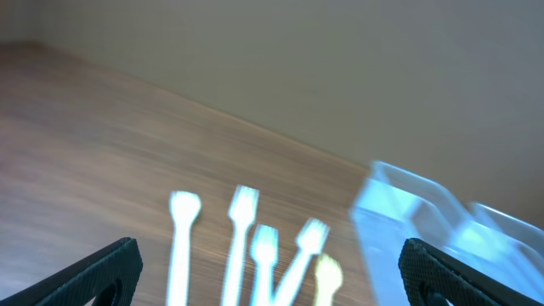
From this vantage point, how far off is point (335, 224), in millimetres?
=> approx. 425 mm
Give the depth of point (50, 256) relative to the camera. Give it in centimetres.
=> approx. 23.7 cm
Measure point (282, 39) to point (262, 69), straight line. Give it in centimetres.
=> approx. 7.2 cm
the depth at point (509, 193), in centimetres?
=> approx. 66.2 cm
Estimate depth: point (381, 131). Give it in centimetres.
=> approx. 61.9 cm
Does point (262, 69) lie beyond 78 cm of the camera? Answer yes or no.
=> no
